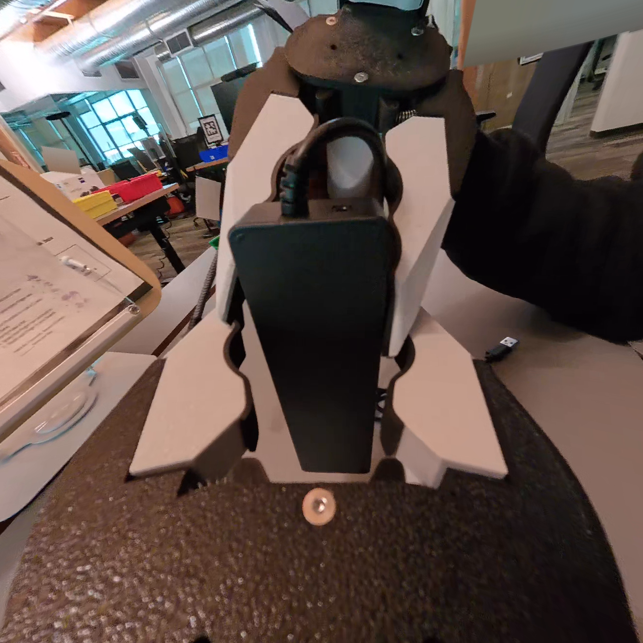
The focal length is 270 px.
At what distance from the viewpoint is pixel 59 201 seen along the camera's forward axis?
1.114 ft

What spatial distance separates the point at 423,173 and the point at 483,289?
0.317 m

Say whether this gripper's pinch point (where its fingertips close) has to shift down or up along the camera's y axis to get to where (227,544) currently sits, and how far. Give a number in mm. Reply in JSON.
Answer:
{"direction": "down", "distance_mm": 52}

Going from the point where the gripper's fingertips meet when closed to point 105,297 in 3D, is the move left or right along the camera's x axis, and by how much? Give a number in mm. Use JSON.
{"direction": "left", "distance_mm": 263}

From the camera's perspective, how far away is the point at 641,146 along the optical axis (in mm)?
2436

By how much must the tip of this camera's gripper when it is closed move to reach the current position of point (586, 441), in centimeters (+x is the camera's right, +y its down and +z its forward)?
(20.1, 10.5, 5.2)

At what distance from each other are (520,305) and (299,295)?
0.344 m

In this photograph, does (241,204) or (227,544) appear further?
(241,204)

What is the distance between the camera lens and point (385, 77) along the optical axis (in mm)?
116

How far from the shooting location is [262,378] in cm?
33.9

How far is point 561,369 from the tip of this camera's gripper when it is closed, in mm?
253

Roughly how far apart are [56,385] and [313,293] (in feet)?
1.074

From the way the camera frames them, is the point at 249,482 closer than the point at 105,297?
Yes

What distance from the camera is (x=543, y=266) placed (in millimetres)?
243

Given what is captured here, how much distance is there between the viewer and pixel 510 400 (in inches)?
2.99

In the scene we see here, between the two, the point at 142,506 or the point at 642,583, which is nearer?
the point at 142,506

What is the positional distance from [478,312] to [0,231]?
1.790 ft

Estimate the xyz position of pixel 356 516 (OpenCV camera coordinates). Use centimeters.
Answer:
(0.6, 3.5, 4.9)

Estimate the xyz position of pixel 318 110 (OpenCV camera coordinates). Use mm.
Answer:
(-1, -96, 123)

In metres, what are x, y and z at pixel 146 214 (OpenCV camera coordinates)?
(-1.186, -0.729, 1.832)

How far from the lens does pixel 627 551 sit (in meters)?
0.158

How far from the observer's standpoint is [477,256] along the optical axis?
24.9 centimetres

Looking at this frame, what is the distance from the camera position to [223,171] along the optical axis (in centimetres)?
306.6

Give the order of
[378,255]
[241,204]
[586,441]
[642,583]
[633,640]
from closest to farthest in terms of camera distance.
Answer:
1. [633,640]
2. [378,255]
3. [241,204]
4. [642,583]
5. [586,441]

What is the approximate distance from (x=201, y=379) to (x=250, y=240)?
44 millimetres

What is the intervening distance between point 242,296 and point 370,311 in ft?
0.169

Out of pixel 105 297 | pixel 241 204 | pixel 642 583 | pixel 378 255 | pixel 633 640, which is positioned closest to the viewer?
pixel 633 640
